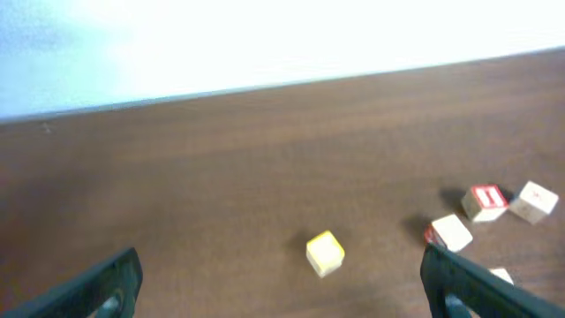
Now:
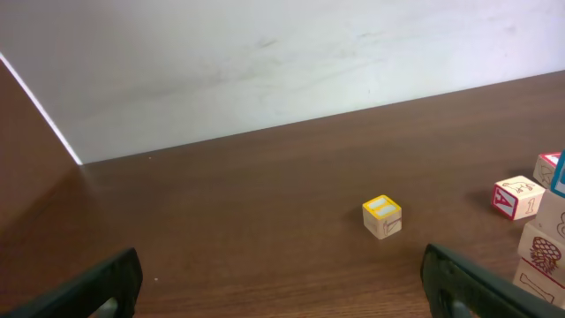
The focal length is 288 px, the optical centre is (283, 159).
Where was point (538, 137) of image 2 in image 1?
[469, 148]
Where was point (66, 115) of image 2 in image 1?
out of view
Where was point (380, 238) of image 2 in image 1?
[322, 276]
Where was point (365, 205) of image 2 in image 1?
[308, 245]
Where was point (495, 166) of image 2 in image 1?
[431, 184]
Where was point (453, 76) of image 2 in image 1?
[404, 52]
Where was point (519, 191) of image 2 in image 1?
[449, 236]
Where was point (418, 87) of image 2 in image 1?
[368, 61]
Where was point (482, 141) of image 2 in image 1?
[422, 148]
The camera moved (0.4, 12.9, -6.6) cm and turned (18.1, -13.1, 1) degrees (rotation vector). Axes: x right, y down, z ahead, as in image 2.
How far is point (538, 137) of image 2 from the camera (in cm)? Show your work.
In image 1: (469, 148)
Lens distortion: small
Without the rotation = (469, 148) rotated by (-18.1, 13.1, -1) degrees = (593, 244)
Parallax in y = 244 − 137 = 107 px
Pixels from centre = 244 − 159 = 85 px
Depth = (focal length × move down − pixels from centre × move ahead) / parallax = (288 × 12.9 − 85 × (-6.6)) / 107 = (3715.2 − (-561)) / 107 = 4276.2 / 107 = 40.0 cm
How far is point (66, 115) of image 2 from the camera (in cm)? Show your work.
In image 1: out of view, so can't triangulate
Depth by eye ≈ 63.4 cm
